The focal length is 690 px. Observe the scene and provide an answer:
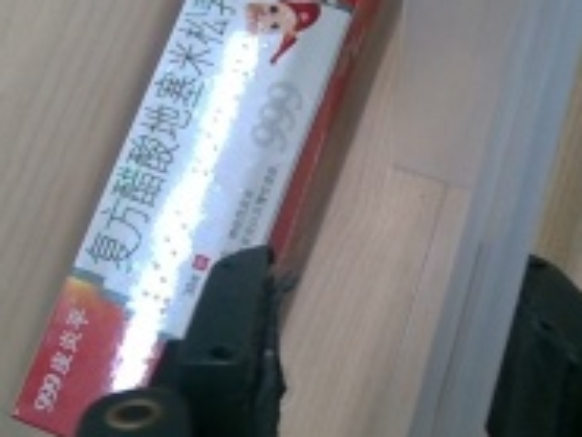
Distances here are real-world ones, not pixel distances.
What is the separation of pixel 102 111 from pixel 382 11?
8.4 cm

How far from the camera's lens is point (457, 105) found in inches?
7.35

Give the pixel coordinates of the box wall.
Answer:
(438, 278)

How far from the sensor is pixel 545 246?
17.4 centimetres

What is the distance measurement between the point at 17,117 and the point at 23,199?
25 mm

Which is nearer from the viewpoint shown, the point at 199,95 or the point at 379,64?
the point at 199,95

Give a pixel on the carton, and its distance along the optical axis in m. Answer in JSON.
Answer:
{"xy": [221, 155], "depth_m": 0.160}

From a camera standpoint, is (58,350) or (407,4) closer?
(58,350)

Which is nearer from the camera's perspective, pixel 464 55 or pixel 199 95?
pixel 199 95

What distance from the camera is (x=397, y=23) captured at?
0.641ft

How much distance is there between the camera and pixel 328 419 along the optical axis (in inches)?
6.59

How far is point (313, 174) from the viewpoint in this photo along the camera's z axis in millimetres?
172

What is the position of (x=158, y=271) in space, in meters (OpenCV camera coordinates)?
(-0.030, 0.012, 0.154)

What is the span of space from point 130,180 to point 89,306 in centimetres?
3.0

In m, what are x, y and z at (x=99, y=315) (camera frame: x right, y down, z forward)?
(-0.043, 0.022, 0.152)

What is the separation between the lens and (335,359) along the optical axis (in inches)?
6.75

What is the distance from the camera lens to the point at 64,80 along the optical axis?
20.0 centimetres

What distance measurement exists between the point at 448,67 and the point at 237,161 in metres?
0.07

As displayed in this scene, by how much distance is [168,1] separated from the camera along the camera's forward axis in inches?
8.03
